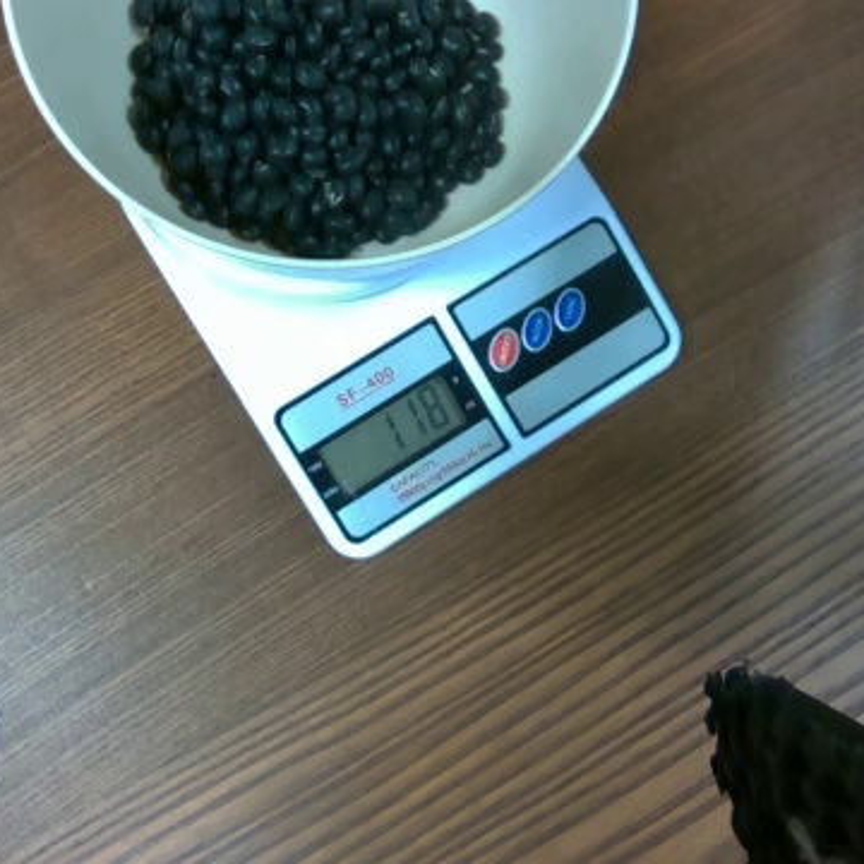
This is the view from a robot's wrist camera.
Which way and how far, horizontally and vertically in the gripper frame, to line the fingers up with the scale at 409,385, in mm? right: 14 millimetres, down: 35 millimetres
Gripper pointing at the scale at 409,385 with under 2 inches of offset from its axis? yes
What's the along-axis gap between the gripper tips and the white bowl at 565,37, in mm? 196 millimetres
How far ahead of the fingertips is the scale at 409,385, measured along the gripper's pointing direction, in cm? 18.7 centimetres
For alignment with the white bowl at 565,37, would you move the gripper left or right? right
